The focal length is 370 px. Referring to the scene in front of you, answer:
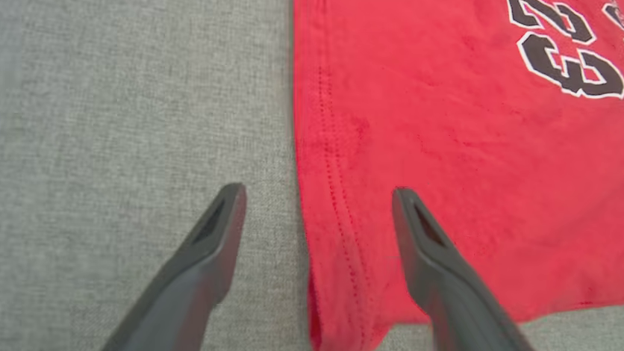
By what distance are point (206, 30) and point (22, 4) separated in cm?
6.7

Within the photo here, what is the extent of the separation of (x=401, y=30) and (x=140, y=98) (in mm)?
129

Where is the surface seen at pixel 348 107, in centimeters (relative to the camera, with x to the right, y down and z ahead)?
(1.6, -2.9, 15.6)

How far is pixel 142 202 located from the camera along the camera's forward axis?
12.0 centimetres

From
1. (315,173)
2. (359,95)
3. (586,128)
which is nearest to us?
(315,173)

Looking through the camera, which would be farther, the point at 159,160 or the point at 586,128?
the point at 586,128

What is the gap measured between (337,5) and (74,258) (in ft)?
0.507

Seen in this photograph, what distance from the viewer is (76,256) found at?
109 millimetres

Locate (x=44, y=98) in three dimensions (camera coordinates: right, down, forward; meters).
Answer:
(-0.091, -0.026, 0.120)

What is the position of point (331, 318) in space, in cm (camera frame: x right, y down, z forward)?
(0.7, 4.7, 11.9)

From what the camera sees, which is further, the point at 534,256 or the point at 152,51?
the point at 534,256

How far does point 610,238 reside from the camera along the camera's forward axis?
0.179m

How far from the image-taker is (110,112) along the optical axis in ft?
0.412

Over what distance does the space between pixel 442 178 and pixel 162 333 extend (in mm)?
129

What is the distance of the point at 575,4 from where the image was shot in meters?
0.253

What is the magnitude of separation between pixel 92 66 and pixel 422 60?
0.477ft

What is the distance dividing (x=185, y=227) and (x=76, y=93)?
2.40 inches

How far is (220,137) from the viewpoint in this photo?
5.32 inches

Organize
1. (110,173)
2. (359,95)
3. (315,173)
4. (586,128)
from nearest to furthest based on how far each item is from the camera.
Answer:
(110,173), (315,173), (359,95), (586,128)

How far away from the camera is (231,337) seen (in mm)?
116

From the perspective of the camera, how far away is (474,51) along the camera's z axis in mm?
196

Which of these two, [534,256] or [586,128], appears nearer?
[534,256]

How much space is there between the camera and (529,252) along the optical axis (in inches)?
6.35
